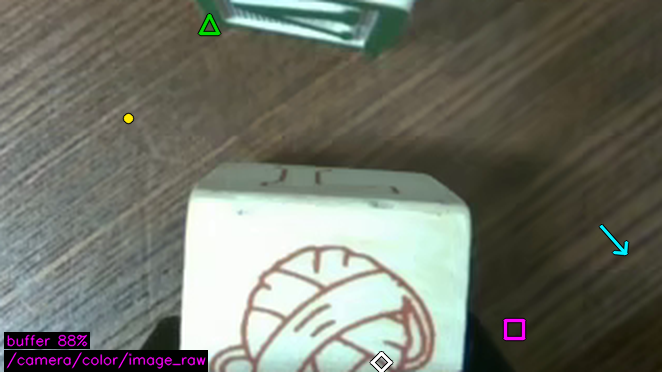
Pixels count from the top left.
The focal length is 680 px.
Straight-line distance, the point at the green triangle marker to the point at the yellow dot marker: 2 centimetres.
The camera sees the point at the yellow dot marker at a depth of 11 centimetres.
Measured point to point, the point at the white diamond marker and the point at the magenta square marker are 4 centimetres apart.
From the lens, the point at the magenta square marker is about 11 centimetres away.
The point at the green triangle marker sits 11 centimetres from the camera.
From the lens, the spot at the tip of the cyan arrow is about 11 centimetres away.
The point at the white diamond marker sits 8 centimetres from the camera.
